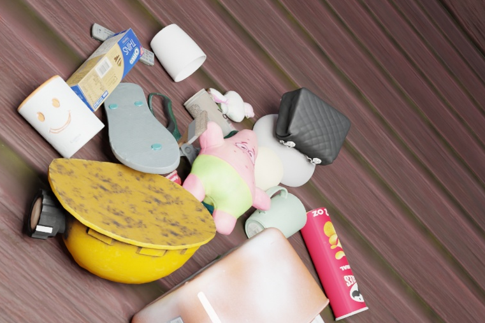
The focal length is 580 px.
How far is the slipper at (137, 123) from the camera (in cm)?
96.4
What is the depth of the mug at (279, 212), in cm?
112.0
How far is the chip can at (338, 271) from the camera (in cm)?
119.8
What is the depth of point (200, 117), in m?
1.099
